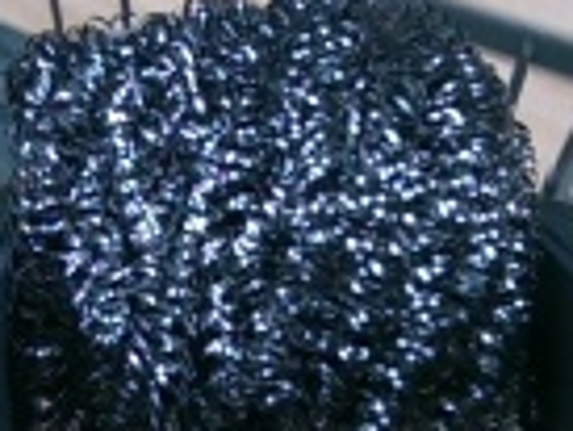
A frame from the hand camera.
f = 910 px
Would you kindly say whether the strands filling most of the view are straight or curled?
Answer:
Curled
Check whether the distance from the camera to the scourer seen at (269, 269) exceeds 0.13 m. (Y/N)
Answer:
N
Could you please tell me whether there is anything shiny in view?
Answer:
Yes, there is
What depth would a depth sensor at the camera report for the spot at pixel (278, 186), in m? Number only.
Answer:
0.082
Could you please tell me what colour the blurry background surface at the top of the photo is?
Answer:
Light pinkish-beige
